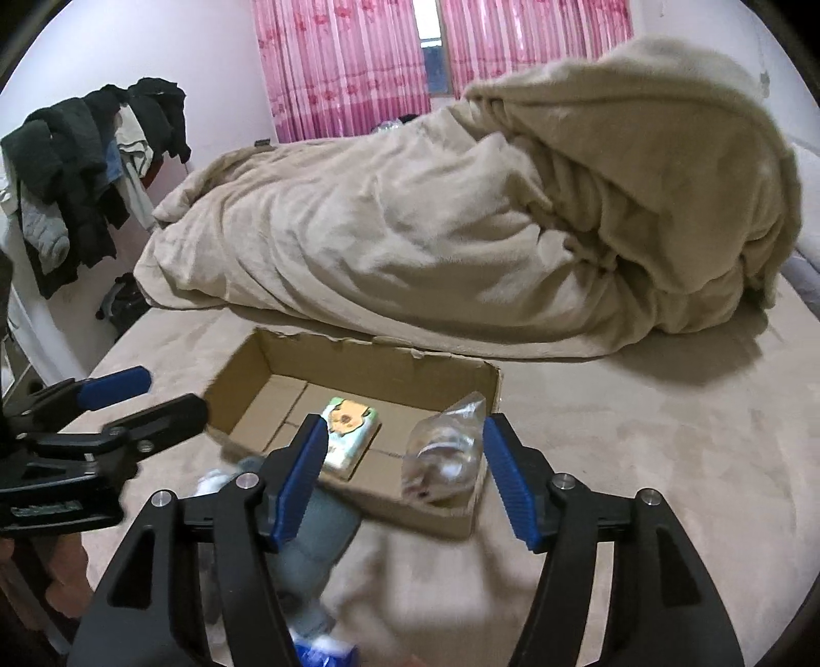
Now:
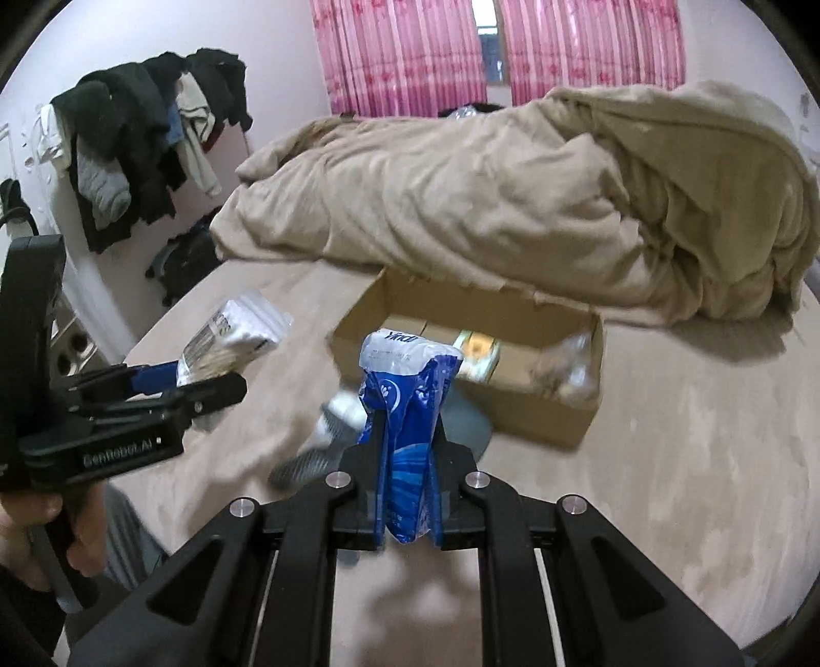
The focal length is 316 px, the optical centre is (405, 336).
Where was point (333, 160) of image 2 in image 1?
[232, 198]
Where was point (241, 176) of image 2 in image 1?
[157, 219]
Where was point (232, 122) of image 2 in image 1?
[172, 154]
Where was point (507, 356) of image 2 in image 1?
[390, 422]
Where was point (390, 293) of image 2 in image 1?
[268, 351]
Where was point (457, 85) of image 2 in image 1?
[401, 99]
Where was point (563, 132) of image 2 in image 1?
[476, 135]
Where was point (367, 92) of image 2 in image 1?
[310, 112]
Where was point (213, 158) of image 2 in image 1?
[153, 193]
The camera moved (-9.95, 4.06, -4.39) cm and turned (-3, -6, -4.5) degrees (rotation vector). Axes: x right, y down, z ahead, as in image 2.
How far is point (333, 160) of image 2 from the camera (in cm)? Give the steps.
Match in image 1: (232, 198)
Lens distortion: too large to triangulate
Depth by eye ≈ 50.3 cm
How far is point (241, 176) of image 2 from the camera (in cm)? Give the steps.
Match in image 1: (157, 219)
Lens distortion: too large to triangulate
Depth by eye ≈ 59.7 cm
